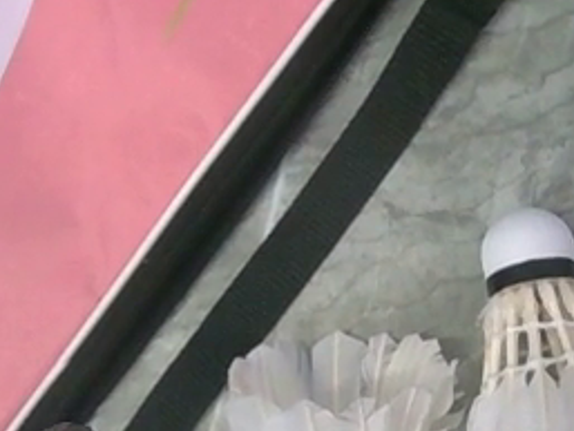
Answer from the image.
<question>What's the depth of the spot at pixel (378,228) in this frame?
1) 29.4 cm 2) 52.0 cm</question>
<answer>1) 29.4 cm</answer>
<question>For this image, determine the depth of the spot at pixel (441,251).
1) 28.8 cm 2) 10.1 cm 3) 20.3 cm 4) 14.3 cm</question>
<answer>1) 28.8 cm</answer>
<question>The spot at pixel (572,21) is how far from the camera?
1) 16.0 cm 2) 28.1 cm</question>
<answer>2) 28.1 cm</answer>
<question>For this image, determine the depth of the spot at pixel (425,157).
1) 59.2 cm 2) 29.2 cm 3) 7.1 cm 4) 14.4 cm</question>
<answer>2) 29.2 cm</answer>
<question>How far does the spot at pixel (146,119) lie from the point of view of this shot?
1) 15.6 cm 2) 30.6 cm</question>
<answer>2) 30.6 cm</answer>
